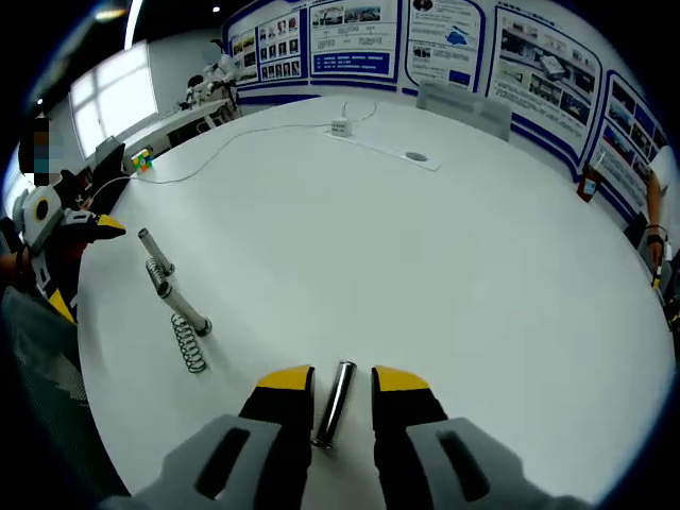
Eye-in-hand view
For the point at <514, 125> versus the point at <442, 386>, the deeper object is the point at <514, 125>.
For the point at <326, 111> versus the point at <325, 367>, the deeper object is the point at <326, 111>.
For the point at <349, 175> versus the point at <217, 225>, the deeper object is the point at <349, 175>.
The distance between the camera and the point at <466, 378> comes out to 5.0in.
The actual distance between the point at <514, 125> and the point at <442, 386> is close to 80.9in.
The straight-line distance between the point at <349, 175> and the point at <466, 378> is 10.9in.
